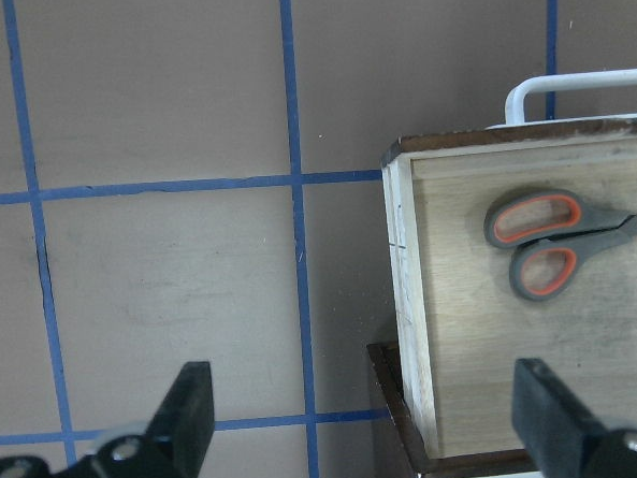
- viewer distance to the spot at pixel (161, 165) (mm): 460
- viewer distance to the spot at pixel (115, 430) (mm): 491
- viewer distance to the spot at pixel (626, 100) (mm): 464
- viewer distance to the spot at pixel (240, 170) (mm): 462
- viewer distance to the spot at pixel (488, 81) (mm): 458
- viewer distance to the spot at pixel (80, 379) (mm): 484
